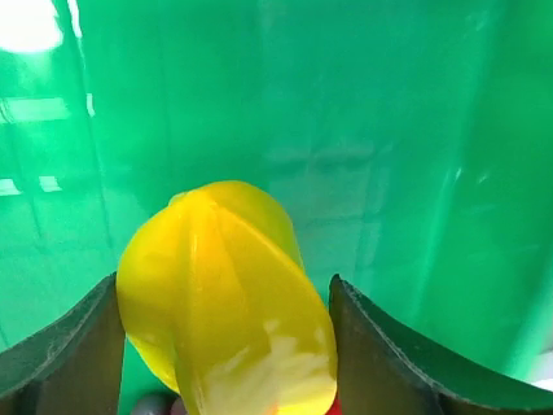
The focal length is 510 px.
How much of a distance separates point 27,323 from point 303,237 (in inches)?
4.64

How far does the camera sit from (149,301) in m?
0.122

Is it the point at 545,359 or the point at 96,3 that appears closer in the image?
the point at 96,3

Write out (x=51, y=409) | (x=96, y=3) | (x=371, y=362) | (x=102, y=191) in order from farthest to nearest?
(x=102, y=191)
(x=96, y=3)
(x=371, y=362)
(x=51, y=409)

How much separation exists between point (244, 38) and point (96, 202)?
0.249 feet

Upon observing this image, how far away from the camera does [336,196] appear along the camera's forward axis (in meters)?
0.196

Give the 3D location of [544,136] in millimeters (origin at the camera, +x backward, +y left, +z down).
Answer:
(-158, -80, -21)

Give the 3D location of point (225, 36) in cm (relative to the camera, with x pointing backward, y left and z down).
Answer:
(-15.5, 1.6, -5.2)

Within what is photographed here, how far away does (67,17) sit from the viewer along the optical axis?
0.463ft

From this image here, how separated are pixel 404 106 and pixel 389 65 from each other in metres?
0.017

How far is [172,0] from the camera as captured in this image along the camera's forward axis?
0.145m

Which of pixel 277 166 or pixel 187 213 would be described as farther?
pixel 277 166

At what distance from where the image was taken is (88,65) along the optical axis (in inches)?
5.89

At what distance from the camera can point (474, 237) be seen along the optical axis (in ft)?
0.641

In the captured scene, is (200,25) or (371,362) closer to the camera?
(371,362)

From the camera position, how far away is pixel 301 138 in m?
0.179

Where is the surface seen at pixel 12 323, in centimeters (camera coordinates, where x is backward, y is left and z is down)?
(-19.6, 10.7, 4.7)

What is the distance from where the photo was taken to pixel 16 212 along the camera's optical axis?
0.558 feet

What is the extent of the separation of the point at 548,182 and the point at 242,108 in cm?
9.7

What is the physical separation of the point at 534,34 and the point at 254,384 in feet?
0.431

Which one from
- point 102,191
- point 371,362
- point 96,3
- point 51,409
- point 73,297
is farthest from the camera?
point 73,297

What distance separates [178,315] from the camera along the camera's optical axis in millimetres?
116
